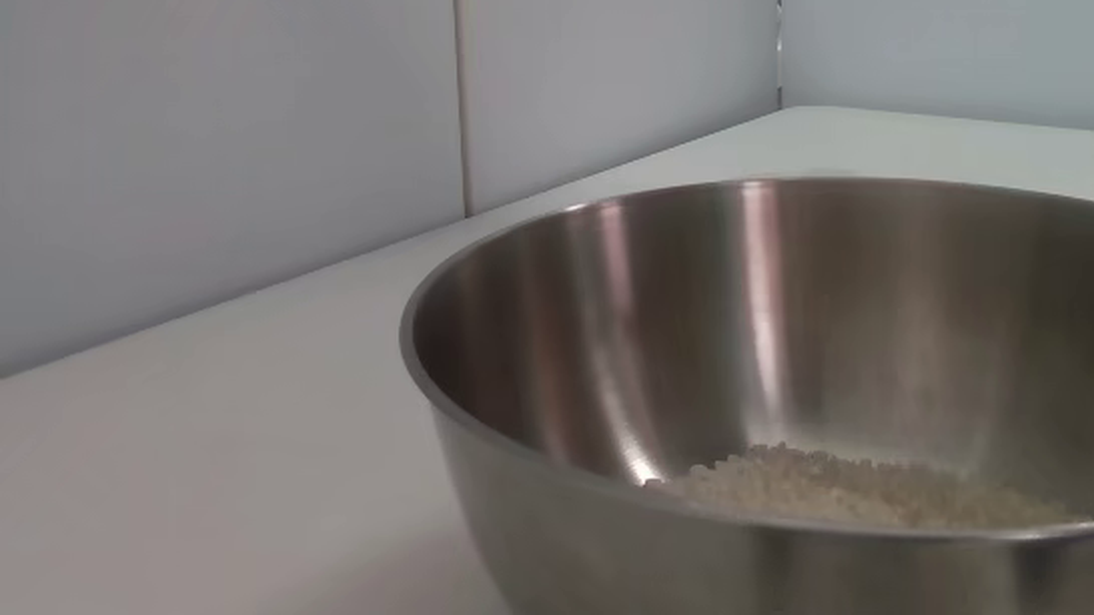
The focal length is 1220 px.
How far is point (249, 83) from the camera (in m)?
0.572
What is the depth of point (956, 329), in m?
0.380
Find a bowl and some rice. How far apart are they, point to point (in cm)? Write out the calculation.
Bowl: pixel (842, 315), depth ≈ 39.3 cm
Rice: pixel (842, 483), depth ≈ 37.5 cm
Offset across the image ≈ 4.9 cm
Depth offset = 39.3 - 37.5 = 1.8 cm
Total distance = √(offset across the image² + depth offset²) = √(4.9² + 1.8²) = 5.2 cm
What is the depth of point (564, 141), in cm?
77.3
